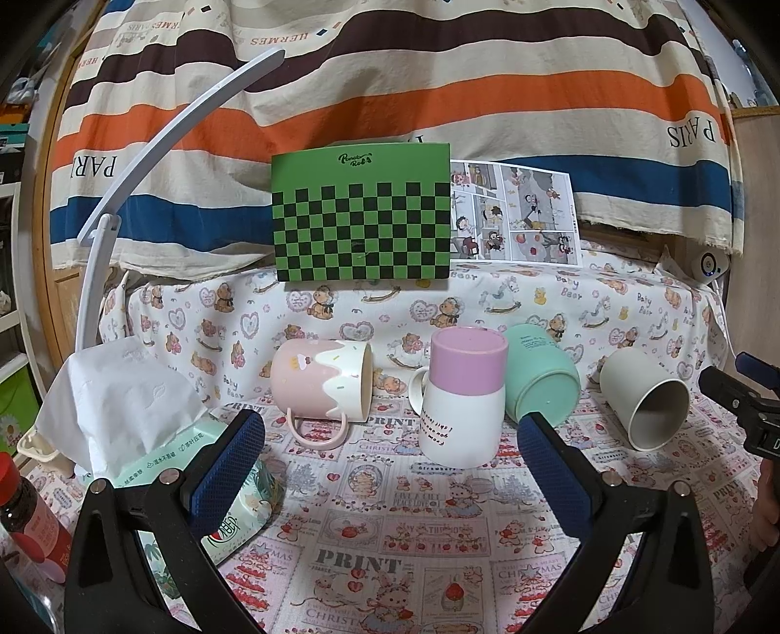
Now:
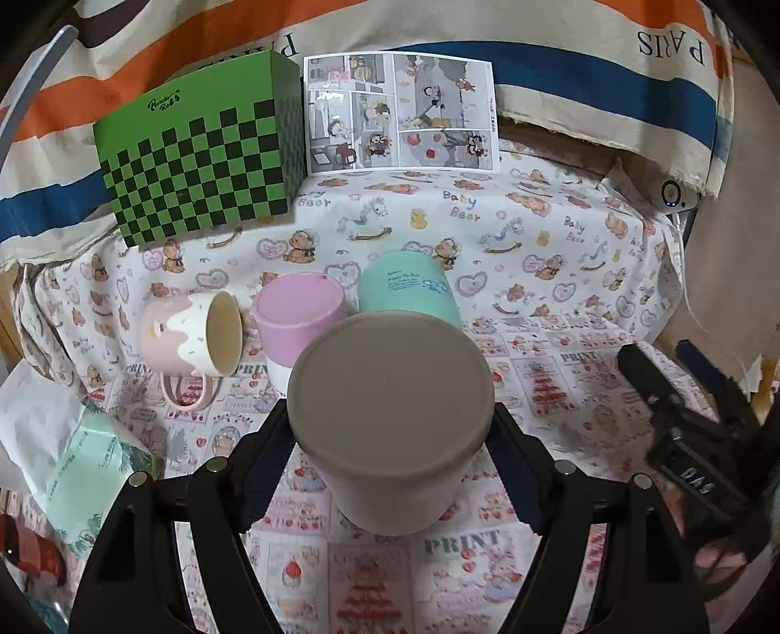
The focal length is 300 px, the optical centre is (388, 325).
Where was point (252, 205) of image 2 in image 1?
[420, 266]
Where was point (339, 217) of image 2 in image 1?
[481, 291]
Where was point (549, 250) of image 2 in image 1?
[628, 323]
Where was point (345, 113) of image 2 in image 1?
[469, 212]
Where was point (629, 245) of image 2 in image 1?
[683, 313]
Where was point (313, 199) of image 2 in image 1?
[462, 273]
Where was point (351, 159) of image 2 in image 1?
[475, 251]
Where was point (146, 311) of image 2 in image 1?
[283, 346]
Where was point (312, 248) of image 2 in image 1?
[456, 315]
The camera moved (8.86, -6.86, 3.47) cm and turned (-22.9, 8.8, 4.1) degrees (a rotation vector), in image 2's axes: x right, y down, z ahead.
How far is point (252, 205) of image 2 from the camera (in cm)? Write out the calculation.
Same point in image 1: (420, 266)
Lens distortion: too large to triangulate
Estimated depth ≈ 20.4 cm
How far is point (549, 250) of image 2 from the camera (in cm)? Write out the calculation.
Same point in image 1: (628, 323)
Lens distortion: too large to triangulate
Estimated depth ≈ 28.0 cm
